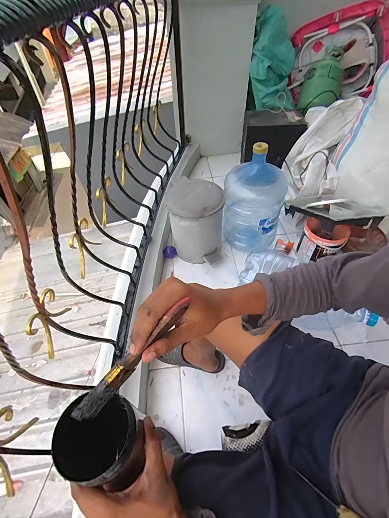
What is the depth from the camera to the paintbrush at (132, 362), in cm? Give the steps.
Edge pixels: (184, 299), (78, 421)
True size parallel to the image plane ≈ 18.0 cm
Size in the image = √((184 − 78)² + (421 − 299)²) = 162 px
Focal length ≈ 250 px
Depth = focal length × true size / size in the image = 250 × 18.0 / 162 = 27.8 cm
